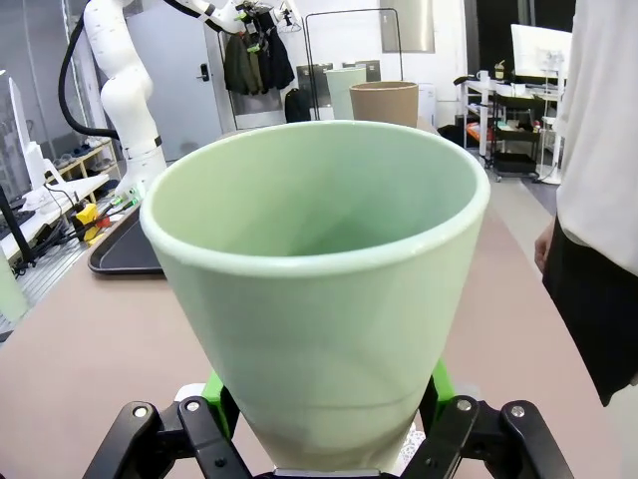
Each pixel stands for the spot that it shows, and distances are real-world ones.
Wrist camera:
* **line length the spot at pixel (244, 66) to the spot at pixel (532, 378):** 4.03 meters
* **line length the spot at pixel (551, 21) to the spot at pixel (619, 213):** 4.80 meters
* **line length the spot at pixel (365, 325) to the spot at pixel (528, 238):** 2.28 meters
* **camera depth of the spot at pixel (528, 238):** 1.96 meters
